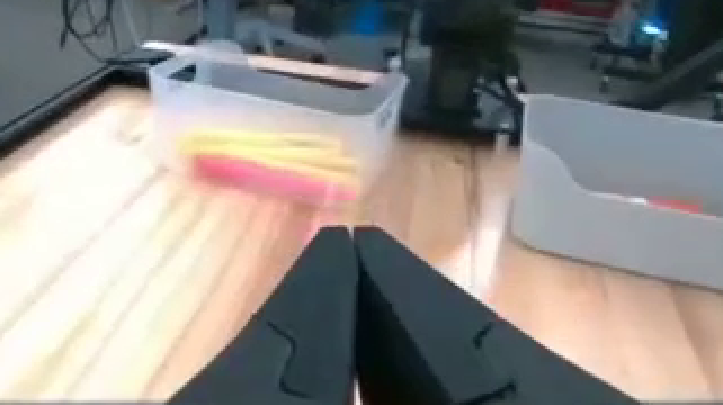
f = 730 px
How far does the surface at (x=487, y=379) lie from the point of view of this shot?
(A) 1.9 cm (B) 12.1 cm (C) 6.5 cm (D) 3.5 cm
C
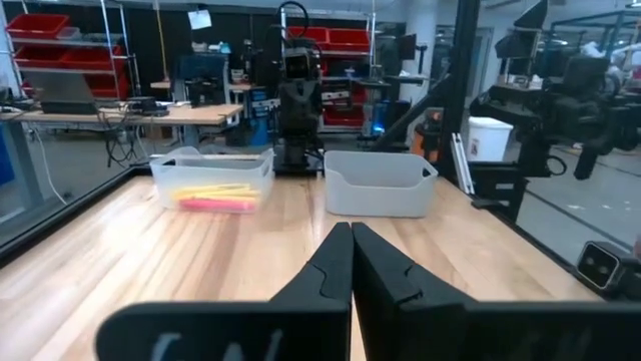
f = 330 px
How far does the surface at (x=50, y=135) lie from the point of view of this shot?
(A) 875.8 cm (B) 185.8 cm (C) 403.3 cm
C
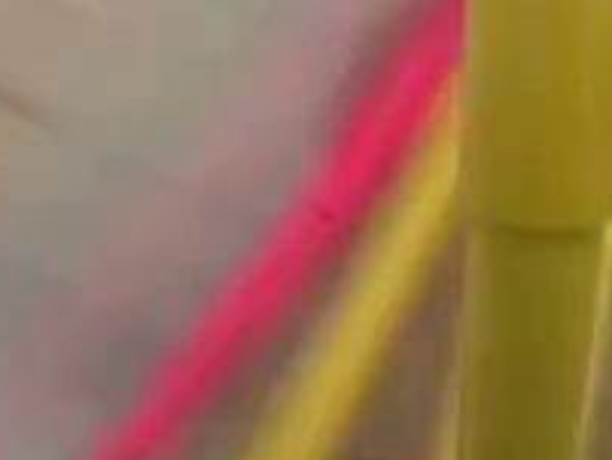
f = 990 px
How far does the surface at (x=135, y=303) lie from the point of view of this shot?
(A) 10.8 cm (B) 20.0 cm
B
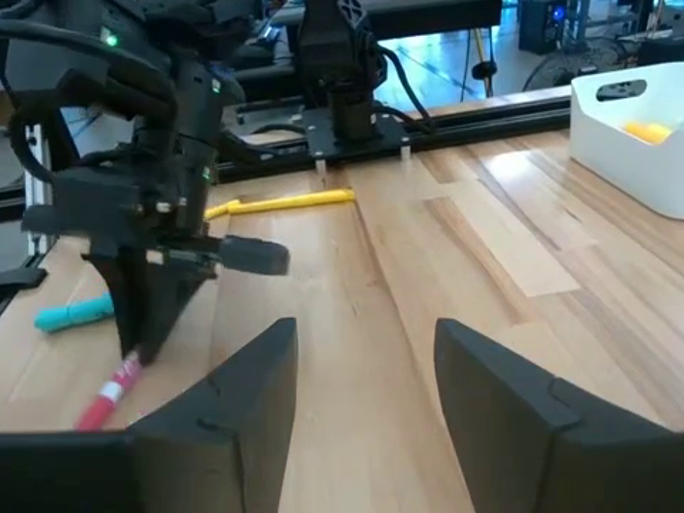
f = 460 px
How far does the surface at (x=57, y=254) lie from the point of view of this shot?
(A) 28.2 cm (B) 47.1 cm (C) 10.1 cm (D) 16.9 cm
B
